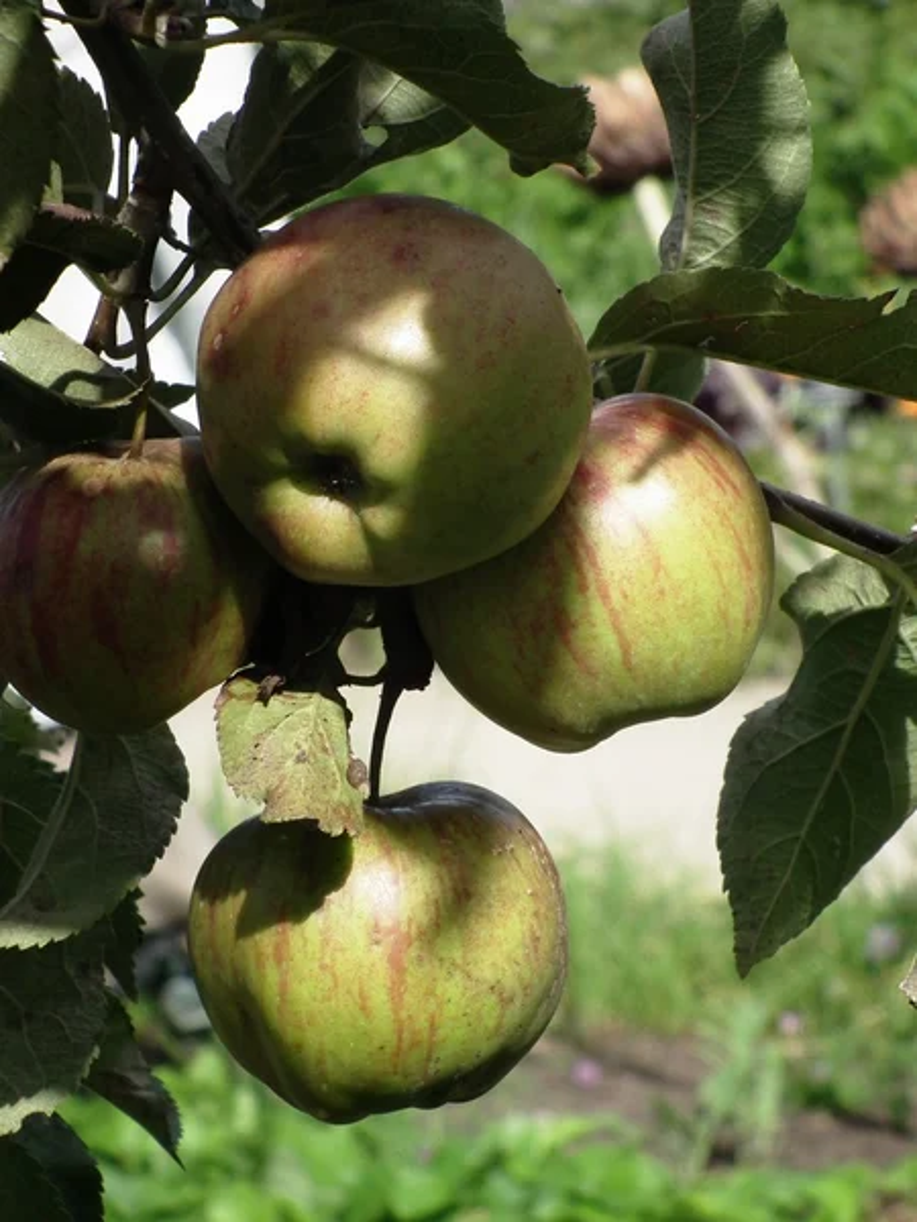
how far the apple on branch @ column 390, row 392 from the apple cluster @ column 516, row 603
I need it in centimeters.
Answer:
5.7 cm.
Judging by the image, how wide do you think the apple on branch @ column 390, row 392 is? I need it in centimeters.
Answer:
7.2 cm.
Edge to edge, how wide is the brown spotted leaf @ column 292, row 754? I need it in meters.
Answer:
0.025 m.
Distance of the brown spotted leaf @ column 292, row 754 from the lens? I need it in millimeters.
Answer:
545 mm.
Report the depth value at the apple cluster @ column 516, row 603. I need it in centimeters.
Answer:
56.2 cm.
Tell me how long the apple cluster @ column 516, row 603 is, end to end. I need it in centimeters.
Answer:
17.5 cm.
